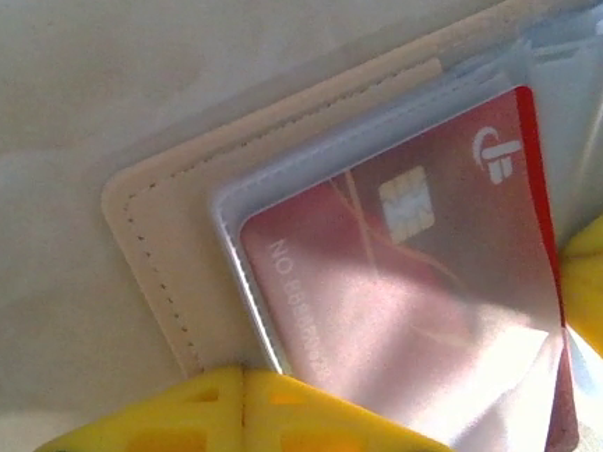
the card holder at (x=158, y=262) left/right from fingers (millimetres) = 14 to the left
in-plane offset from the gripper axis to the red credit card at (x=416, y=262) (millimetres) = 29 to the right and 22 up
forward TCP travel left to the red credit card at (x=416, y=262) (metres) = 0.009
